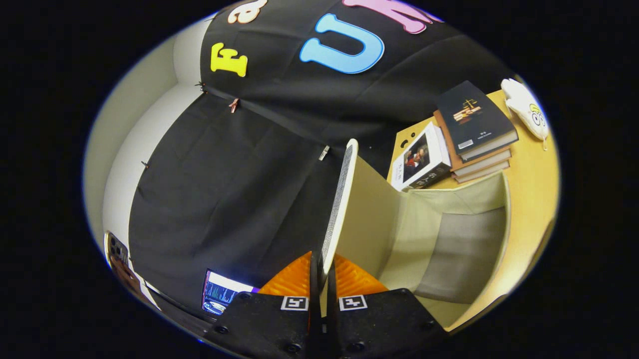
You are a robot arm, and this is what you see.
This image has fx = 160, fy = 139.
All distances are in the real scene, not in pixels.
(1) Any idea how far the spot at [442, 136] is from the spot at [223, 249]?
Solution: 111.1 cm
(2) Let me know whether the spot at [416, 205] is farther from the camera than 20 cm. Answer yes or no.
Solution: yes
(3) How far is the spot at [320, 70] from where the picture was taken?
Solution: 54.8 cm
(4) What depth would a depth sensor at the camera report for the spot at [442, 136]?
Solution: 34.7 cm
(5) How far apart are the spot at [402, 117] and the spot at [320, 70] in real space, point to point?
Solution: 45.2 cm
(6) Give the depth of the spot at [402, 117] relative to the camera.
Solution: 64.5 cm
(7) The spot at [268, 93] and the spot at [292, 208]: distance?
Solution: 77.2 cm
